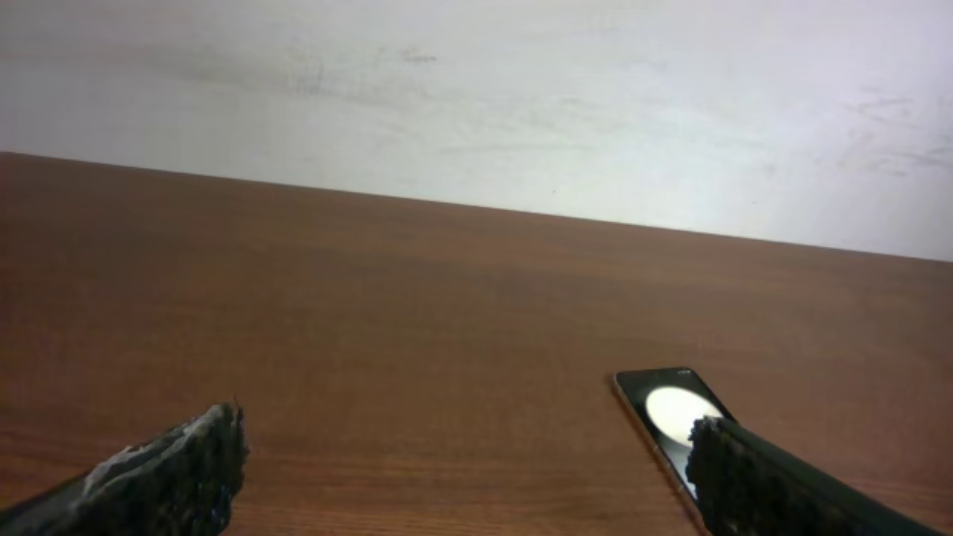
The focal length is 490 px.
What's the camera's distance to the phone @ (666, 408), in inches? Format: JSON
Answer:
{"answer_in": 13.5}
Do we move right or left to line up with the phone @ (666, 408)? Format: JSON
Answer:
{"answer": "right"}
